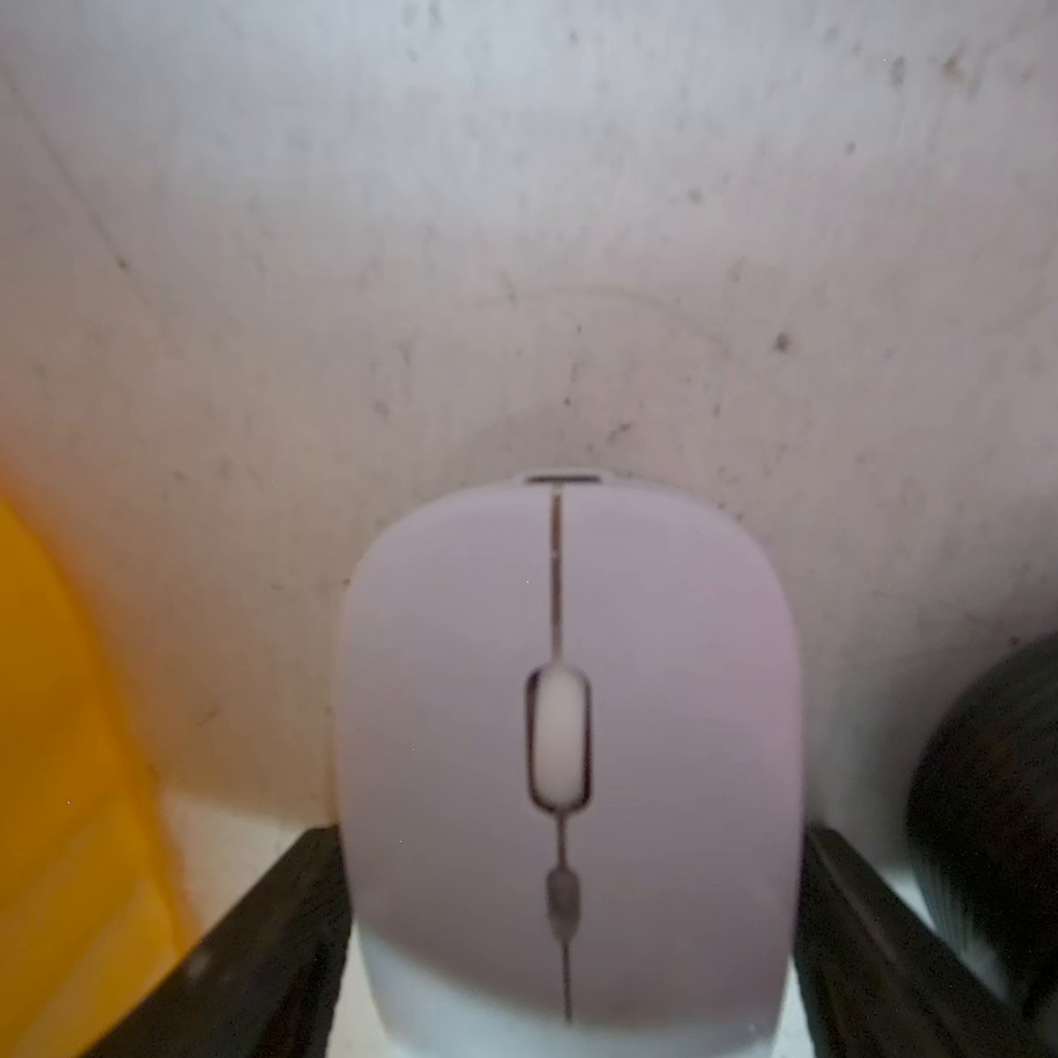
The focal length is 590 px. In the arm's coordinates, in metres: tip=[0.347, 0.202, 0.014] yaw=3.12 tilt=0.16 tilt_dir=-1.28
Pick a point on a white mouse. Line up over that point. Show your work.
White mouse: at (571, 743)
Spot straight below the gripper: (588, 866)
Gap right in the picture ≈ -0.002 m
Gap up in the picture ≈ 0.033 m
Picture right, in the arm's axes = (cos(yaw), sin(yaw)) = (cos(3.12), sin(3.12)) = (-1.000, 0.022)
Picture up, in the arm's axes = (-sin(yaw), cos(yaw)) = (-0.022, -1.000)
Move = gap right * picture right + gap up * picture up = -0.002 * (-1.000, 0.022) + 0.033 * (-0.022, -1.000) = (0.001, -0.033) m
Goal = tip + move = (0.347, 0.202) + (0.001, -0.033) = (0.348, 0.169) m
Distance to move = sqrt(0.001^2 + (-0.033)^2) = 0.033 m
Lined up before moving (within 0.02 m)? 0.033 >= 0.02, so no
